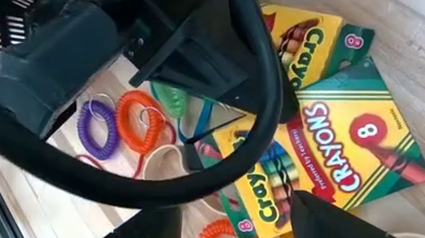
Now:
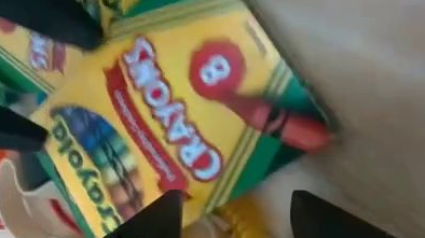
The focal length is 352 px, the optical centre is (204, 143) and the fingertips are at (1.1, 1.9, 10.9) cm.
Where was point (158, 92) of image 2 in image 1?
[325, 135]
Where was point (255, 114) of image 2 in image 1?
[387, 159]
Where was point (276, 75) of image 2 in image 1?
[404, 141]
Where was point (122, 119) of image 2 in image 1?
[294, 146]
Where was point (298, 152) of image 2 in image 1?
[409, 183]
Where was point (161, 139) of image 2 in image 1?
[321, 163]
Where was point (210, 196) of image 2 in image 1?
[349, 201]
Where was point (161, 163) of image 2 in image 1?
[317, 177]
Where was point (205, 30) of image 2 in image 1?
[365, 108]
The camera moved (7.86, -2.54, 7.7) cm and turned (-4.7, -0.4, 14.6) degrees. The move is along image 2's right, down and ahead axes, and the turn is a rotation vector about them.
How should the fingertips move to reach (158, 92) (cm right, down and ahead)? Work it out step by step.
In image 1: (325, 135)
Lens distortion: small
Corrected for the turn = (325, 135) rotated by (4.7, 0.4, -14.6) degrees = (319, 75)
Disparity in x = 319 − 158 = 161 px
Pixels from centre = 319 − 204 = 115 px
Depth = (focal length × move right − pixels from centre × move ahead) ÷ disparity = (352 × 7.86 − 115 × 7.7) ÷ 161 = (2766.72 − 885.5) ÷ 161 = 1881.22 ÷ 161 = 11.7 cm
Right of the camera = (x − centre x) × depth ÷ focal length = (158 − 204) × 11.7 ÷ 352 = -1.5 cm
Down from the camera = (y − centre y) × depth ÷ focal length = (92 − 143) × 11.7 ÷ 352 = -1.7 cm
From the fingertips = (right, down, depth) − fingertips = (-1.5, -1.7, 11.7) − (1.1, 1.9, 10.9) = (-2.6, -3.6, 0.8) cm
Between the fingers? no
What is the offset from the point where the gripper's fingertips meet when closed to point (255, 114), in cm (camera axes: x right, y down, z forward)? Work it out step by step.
In image 1: (387, 159)
Lens distortion: small
Corrected for the turn = (387, 159) rotated by (4.7, 0.4, -14.6) degrees = (385, 83)
Disparity in x = 385 − 255 = 130 px
Pixels from centre = 385 − 204 = 181 px
Depth = (focal length × move right − pixels from centre × move ahead) ÷ disparity = (352 × 7.86 − 181 × 7.7) ÷ 130 = (2766.72 − 1393.7) ÷ 130 = 1373.02 ÷ 130 = 10.6 cm
Right of the camera = (x − centre x) × depth ÷ focal length = (255 − 204) × 10.6 ÷ 352 = 1.5 cm
Down from the camera = (y − centre y) × depth ÷ focal length = (114 − 143) × 10.6 ÷ 352 = -0.9 cm
From the fingertips = (right, down, depth) − fingertips = (1.5, -0.9, 10.6) − (1.1, 1.9, 10.9) = (0.4, -2.8, -0.3) cm
Between the fingers? no
